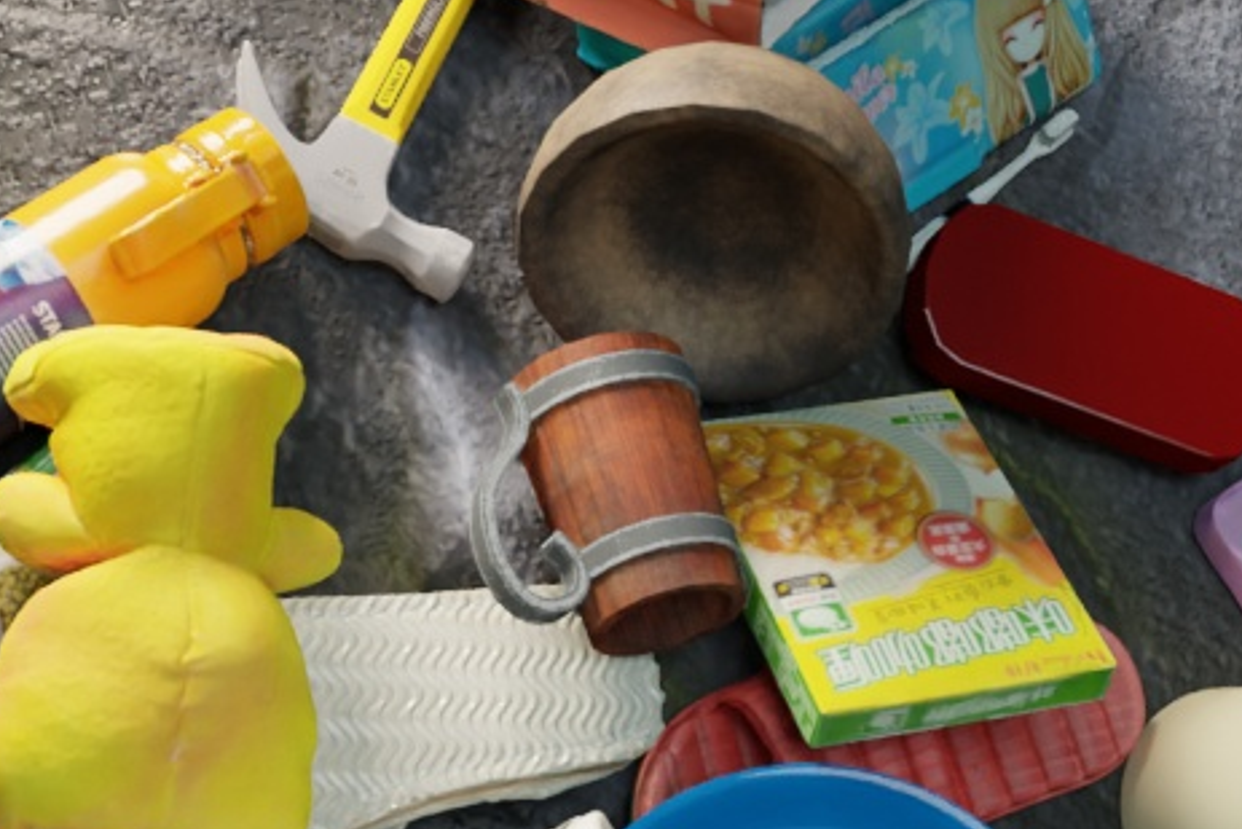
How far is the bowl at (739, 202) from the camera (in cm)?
102.3
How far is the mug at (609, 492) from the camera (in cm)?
98.9
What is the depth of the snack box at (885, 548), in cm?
102.2
